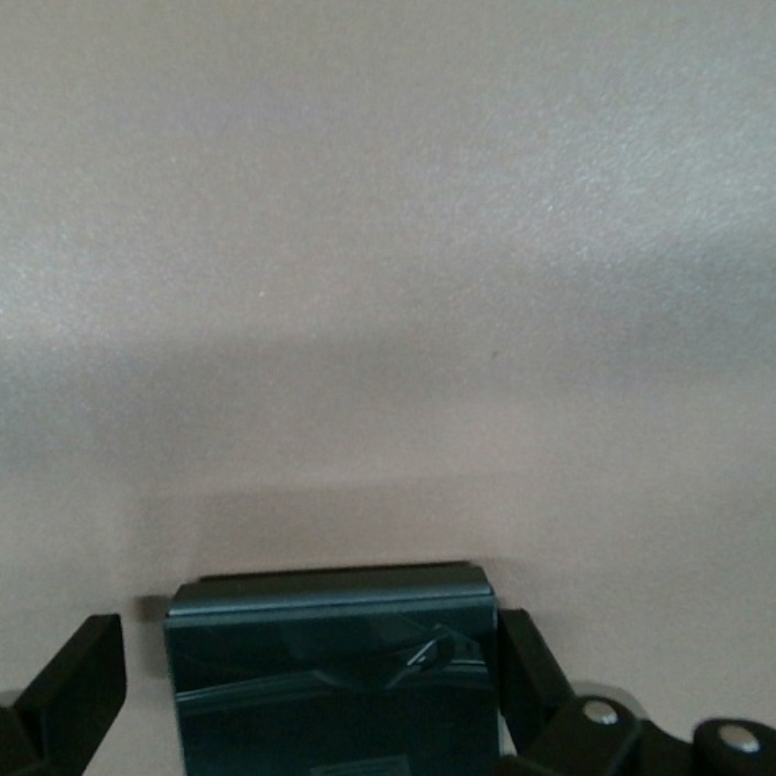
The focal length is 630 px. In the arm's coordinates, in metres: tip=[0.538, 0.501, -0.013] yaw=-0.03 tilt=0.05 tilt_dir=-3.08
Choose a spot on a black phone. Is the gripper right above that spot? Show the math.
Black phone: at (333, 683)
Going straight down, the gripper lands at: (309, 623)
Offset right in the image ~ 0.008 m
Offset up in the image ~ 0.001 m
Image right, in the arm's axes = (cos(yaw), sin(yaw)) = (cos(-0.03), sin(-0.03)) = (1.000, -0.030)
Image up, in the arm's axes = (-sin(yaw), cos(yaw)) = (0.030, 1.000)
Move = offset right * image right + offset up * image up = 0.008 * (1.000, -0.030) + 0.001 * (0.030, 1.000) = (0.008, 0.001) m
New position = tip + move = (0.538, 0.501) + (0.008, 0.001) = (0.546, 0.502) m
Length of the move = sqrt(0.008**2 + 0.001**2) = 0.008 m
Lined up (within 0.02 m)? 0.008 < 0.02, so yes
